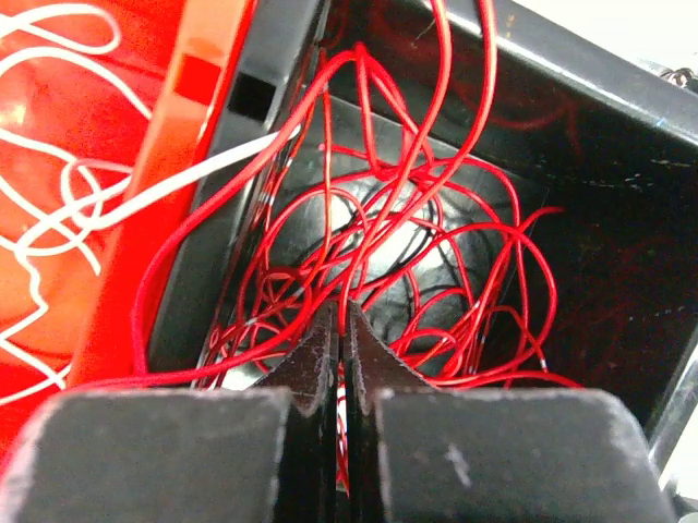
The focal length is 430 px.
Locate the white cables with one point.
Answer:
(44, 218)

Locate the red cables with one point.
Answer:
[414, 274]

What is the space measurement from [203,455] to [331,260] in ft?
0.393

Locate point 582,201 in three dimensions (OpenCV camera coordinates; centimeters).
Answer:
(7.8, -2.0, 14.1)

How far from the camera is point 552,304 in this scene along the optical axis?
135 millimetres

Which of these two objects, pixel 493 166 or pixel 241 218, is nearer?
pixel 241 218

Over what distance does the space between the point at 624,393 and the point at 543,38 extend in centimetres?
8.7

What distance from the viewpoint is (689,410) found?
0.317 feet

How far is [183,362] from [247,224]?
1.15 inches

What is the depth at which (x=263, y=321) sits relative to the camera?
0.487 ft

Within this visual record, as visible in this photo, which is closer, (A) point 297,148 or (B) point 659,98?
(B) point 659,98

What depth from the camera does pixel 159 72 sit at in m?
0.140

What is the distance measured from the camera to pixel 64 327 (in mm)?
148

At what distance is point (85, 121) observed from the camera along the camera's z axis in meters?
0.139

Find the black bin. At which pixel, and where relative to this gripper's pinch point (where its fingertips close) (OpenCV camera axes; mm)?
[611, 88], offset (55, -53, -65)

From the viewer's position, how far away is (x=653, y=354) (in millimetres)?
103

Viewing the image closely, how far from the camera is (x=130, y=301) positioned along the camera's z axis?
7.8cm

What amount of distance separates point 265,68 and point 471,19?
39 mm

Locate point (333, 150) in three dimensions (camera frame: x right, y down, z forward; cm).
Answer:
(-0.5, -3.9, 15.0)

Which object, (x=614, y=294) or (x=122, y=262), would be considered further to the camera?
(x=614, y=294)
